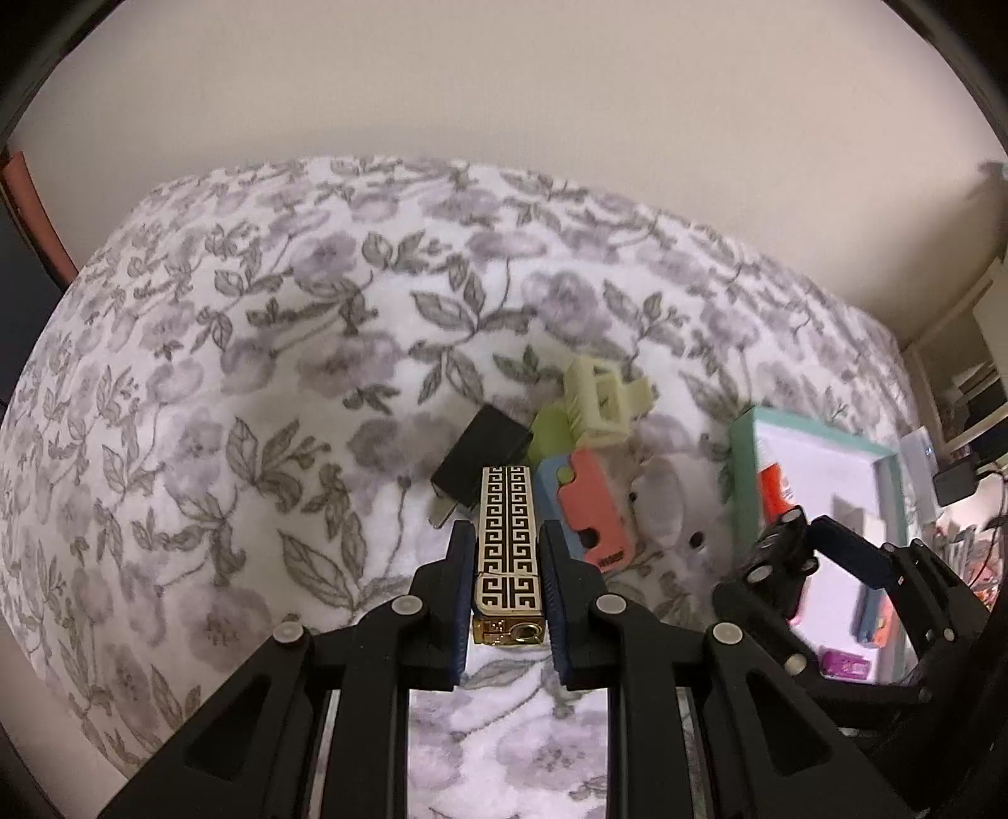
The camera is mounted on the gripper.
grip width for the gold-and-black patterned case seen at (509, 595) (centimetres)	1.6
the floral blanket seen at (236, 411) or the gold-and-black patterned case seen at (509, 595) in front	gold-and-black patterned case
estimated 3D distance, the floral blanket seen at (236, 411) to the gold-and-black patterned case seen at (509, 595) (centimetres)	23.2
